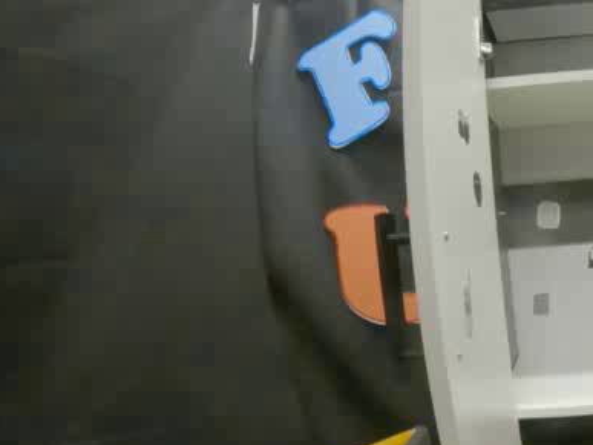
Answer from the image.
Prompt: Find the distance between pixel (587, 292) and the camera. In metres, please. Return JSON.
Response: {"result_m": 0.680}

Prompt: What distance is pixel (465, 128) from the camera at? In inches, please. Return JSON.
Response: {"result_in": 16.0}

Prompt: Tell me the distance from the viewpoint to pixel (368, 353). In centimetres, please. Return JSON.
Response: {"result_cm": 111.0}

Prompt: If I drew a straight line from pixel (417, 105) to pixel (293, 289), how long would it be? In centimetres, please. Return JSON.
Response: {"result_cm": 92.6}

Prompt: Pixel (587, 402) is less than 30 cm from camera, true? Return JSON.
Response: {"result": false}

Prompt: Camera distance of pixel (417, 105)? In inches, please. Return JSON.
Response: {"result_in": 12.1}

